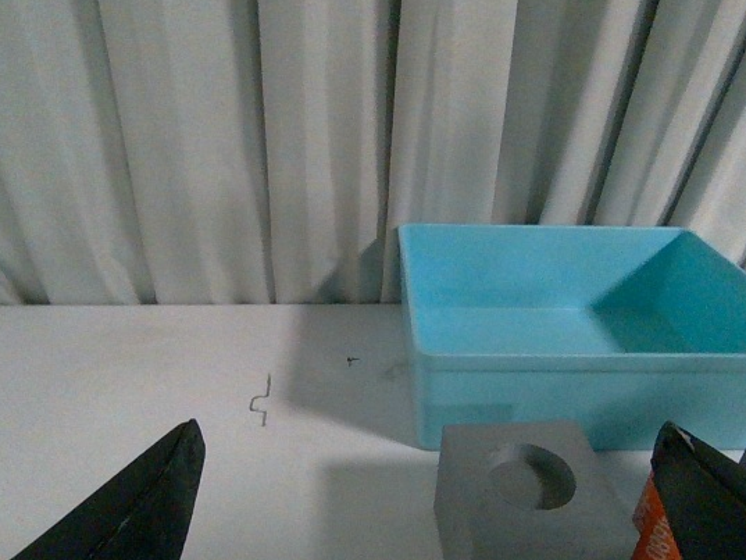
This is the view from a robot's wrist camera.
Sideways and up-down adjustment to point the claw at the round-recess cube @ (527, 539) (inches)? Just the number. Use signs: + is right and down.
=> (2.9, 6.8)
Along the direction of approach, how far does the round-recess cube @ (527, 539) lie ahead of the tips (inches)? Just the number.
=> 4.3
